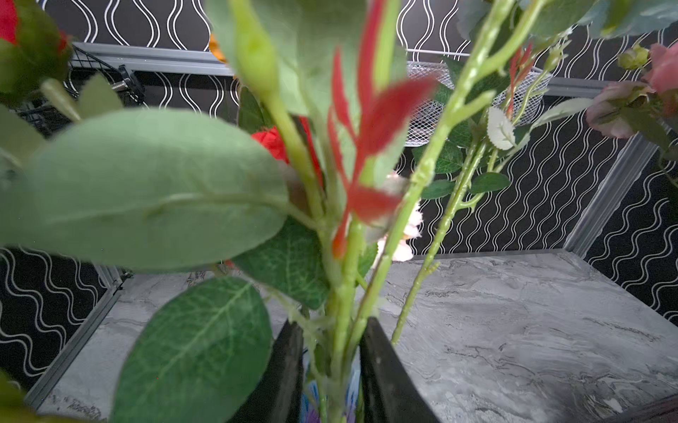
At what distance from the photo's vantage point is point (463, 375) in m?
0.378

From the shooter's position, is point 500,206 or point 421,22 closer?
point 421,22

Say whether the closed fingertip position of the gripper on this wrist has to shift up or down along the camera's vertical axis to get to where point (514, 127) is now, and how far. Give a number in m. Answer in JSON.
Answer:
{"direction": "up", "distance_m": 0.096}

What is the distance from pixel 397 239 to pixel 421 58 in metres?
0.466

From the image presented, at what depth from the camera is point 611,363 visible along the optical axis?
0.410m

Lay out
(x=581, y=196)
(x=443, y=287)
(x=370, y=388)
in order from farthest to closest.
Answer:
(x=581, y=196), (x=443, y=287), (x=370, y=388)

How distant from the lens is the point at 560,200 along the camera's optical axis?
0.632 metres

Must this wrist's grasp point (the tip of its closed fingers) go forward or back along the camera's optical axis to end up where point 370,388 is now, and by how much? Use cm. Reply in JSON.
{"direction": "back", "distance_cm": 2.4}

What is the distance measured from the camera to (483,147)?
0.164 meters

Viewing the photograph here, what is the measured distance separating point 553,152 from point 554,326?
0.365 metres

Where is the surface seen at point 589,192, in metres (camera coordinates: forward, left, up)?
(0.632, -0.686, 0.014)

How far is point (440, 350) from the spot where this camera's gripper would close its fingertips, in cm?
41.4

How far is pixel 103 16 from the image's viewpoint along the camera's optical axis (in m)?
0.345

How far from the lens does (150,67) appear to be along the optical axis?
348 mm

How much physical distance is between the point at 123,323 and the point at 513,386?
65.1 cm

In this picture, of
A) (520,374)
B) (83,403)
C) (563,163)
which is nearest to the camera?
(83,403)

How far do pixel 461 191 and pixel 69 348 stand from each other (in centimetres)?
60.2

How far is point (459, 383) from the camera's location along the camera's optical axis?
14.45 inches

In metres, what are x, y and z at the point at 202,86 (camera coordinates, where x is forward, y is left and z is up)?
(0.411, 0.227, 0.182)

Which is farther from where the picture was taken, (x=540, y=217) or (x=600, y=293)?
(x=540, y=217)

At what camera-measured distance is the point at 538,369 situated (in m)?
0.394

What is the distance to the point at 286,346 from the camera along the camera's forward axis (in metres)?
0.078

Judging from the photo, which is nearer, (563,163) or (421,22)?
(421,22)

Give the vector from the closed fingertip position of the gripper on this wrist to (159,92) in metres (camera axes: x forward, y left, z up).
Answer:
(0.310, 0.295, 0.219)

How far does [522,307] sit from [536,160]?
1.058 ft

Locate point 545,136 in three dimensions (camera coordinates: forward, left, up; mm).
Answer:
(545, -489, 132)
